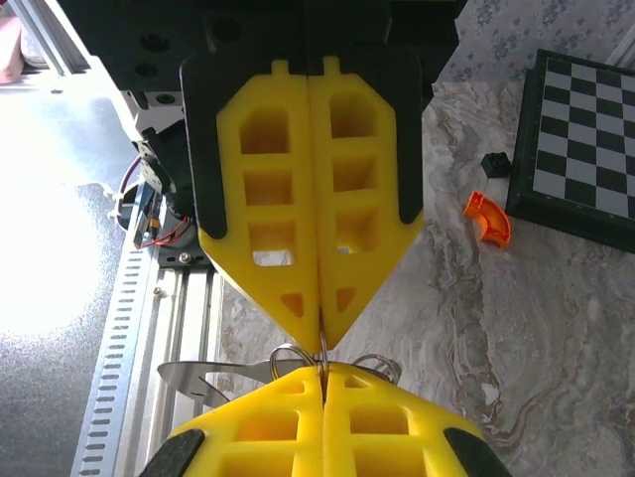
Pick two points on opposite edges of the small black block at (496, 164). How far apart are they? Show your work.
Physical size ~ 3.9 cm
Endpoints: (482, 166), (510, 164)
Size in the image = sqrt((510 - 482)**2 + (166 - 164)**2) = 28 px
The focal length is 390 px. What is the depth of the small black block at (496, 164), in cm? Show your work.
Depth = focal length * physical size / size in the image = 390 * 3.9 / 28 = 54.3 cm
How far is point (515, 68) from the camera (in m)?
0.746
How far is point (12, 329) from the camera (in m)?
0.434
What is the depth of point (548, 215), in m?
0.513
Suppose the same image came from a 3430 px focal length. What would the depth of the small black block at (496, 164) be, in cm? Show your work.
Depth = focal length * physical size / size in the image = 3430 * 3.9 / 28 = 477.8 cm
